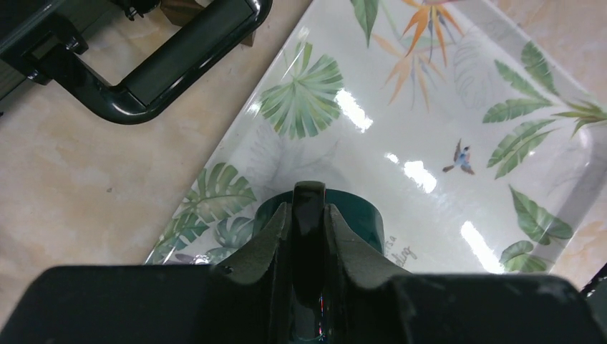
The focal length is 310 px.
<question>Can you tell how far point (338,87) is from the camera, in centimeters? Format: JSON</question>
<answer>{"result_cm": 24.3}</answer>
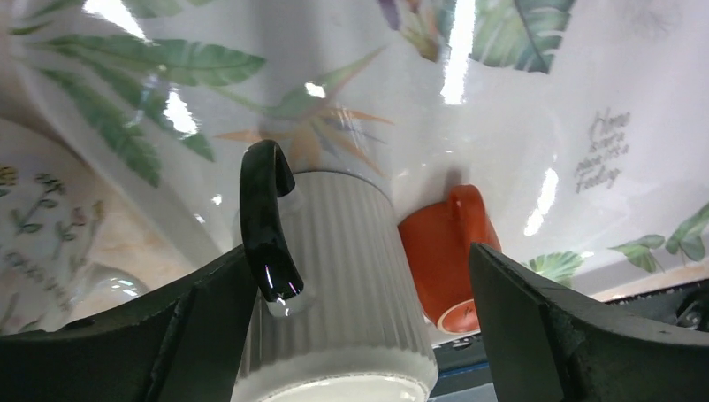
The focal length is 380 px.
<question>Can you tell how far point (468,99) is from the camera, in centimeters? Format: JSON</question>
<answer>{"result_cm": 17.4}</answer>
